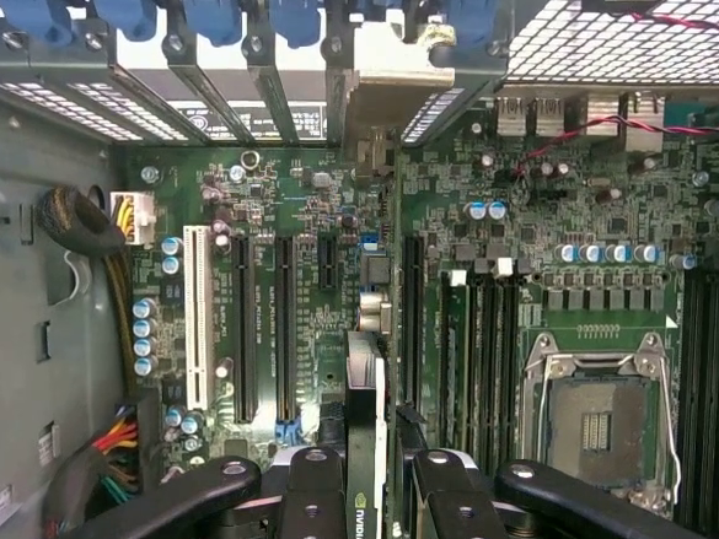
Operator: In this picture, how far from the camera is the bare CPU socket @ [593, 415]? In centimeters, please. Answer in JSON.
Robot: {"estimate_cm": 24.7}
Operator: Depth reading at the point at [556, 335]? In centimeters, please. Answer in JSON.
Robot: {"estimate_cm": 24.4}
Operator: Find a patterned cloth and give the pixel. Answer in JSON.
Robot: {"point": null}
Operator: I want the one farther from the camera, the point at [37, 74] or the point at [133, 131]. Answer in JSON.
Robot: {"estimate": "point at [133, 131]"}
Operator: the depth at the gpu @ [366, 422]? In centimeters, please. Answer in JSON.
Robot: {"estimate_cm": 12.8}
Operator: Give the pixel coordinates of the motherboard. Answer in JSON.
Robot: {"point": [321, 213]}
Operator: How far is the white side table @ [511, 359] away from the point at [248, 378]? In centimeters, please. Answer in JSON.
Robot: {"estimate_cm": null}
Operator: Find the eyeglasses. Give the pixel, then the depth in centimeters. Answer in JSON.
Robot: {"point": null, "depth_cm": null}
